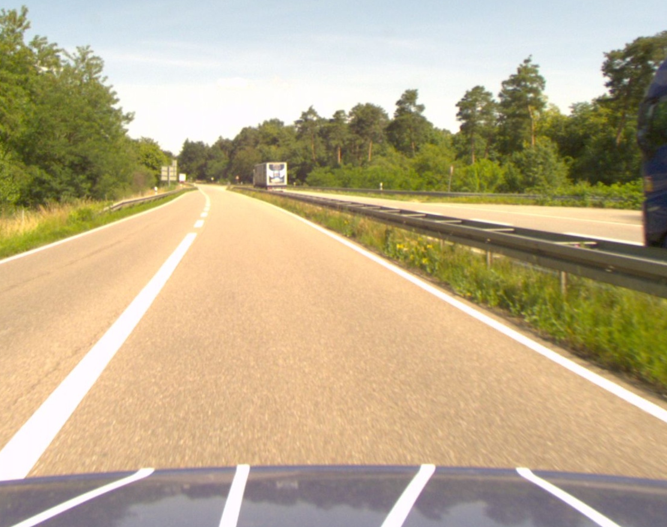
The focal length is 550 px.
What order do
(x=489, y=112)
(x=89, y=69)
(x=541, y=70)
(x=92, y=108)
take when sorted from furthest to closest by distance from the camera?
(x=489, y=112)
(x=541, y=70)
(x=89, y=69)
(x=92, y=108)

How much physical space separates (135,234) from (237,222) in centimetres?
529

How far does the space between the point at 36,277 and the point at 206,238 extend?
6.81 metres

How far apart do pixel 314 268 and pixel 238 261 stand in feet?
5.23

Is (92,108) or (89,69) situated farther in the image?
(89,69)

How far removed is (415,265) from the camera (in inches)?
426

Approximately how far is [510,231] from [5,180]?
93.0 ft

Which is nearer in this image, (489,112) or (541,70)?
(541,70)

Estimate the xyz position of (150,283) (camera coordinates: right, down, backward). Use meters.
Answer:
(-3.22, 0.35, -9.18)

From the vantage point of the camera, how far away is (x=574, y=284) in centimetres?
637

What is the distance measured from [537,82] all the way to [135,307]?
75.2 meters

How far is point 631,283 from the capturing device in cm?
669

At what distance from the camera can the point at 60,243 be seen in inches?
580

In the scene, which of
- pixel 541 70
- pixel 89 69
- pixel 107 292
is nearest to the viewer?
pixel 107 292

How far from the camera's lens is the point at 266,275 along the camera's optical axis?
388 inches

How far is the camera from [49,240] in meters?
14.4

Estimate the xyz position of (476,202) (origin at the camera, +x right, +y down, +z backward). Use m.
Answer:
(8.92, -4.14, -37.65)

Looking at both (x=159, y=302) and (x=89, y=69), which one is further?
(x=89, y=69)

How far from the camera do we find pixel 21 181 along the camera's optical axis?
115 ft

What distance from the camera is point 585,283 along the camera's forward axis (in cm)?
617

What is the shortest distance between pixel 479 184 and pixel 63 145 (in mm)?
29808

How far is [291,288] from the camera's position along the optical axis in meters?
9.51

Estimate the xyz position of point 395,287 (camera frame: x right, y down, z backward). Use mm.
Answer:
(938, 371, -9691)
